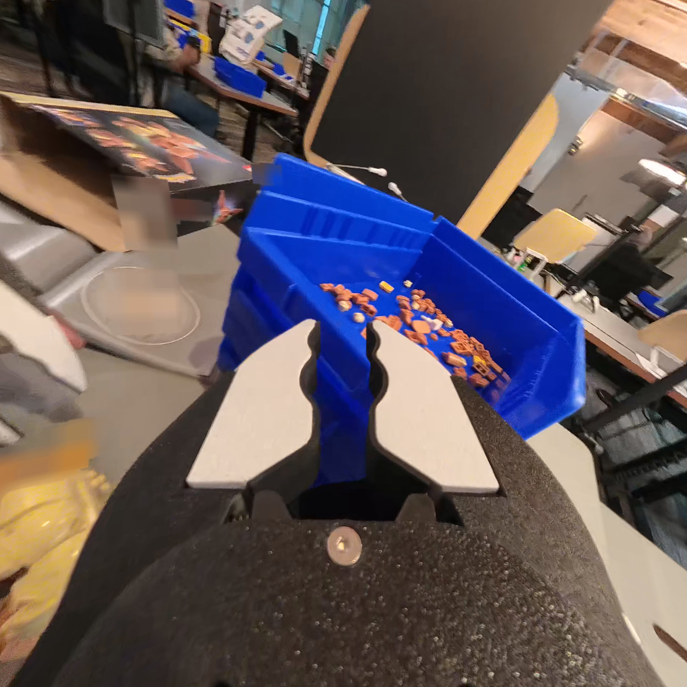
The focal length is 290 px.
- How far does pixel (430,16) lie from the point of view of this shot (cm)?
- 41.1 centimeters
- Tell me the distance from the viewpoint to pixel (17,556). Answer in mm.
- 132 millimeters
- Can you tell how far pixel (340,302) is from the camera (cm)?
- 29.1 centimeters
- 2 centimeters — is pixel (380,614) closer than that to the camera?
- No
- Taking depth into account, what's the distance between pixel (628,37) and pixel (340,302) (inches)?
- 267.3 inches
